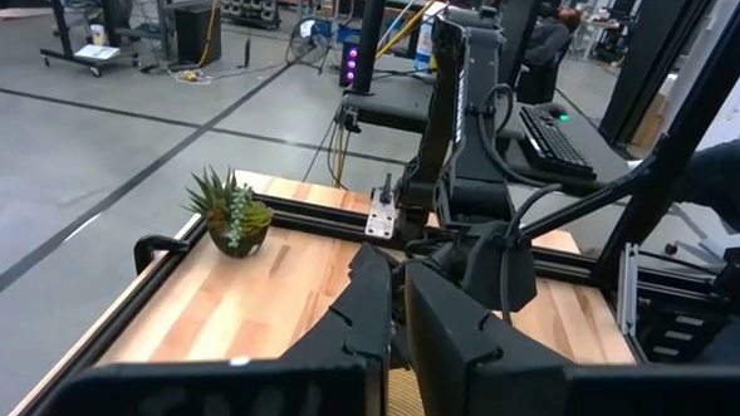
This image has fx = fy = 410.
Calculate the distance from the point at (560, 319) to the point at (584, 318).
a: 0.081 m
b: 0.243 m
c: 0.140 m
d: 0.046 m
d
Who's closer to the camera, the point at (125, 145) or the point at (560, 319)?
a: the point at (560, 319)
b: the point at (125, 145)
a
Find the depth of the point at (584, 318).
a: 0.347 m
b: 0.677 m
b
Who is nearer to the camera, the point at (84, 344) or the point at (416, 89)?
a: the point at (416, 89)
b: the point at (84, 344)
b
